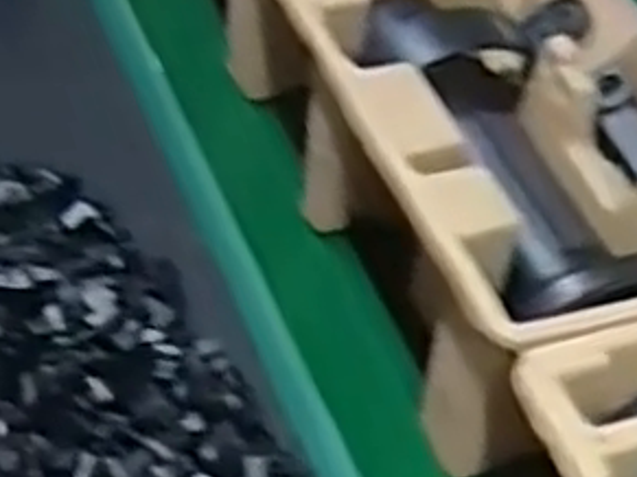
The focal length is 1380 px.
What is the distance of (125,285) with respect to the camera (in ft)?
1.84

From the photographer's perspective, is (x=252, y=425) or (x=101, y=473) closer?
(x=101, y=473)

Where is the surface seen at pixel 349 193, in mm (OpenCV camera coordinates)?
(14, -21, 642)

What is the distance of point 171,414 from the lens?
1.664ft

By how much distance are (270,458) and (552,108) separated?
0.19m

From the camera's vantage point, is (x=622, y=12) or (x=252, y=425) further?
(x=622, y=12)

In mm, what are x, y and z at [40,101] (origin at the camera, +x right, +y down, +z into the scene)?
(-133, -66, 661)

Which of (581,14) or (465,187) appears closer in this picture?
(465,187)

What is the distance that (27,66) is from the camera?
685 mm

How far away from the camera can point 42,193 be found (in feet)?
1.94

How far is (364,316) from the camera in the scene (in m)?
0.62

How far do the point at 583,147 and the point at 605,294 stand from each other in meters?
0.11

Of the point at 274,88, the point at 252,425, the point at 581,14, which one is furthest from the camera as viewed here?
the point at 274,88

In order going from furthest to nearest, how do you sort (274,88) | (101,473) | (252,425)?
(274,88) > (252,425) > (101,473)

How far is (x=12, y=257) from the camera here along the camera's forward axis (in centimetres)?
52.1

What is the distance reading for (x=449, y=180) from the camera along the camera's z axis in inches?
20.06

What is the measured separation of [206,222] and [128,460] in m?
0.16

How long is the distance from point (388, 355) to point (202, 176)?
127 mm

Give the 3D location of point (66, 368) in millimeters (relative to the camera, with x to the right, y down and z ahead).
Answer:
(-92, 48, 500)

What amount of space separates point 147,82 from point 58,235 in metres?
0.13

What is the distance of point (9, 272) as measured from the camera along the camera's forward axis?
1.683 ft

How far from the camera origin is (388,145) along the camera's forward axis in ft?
1.74

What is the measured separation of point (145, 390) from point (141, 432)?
21 mm
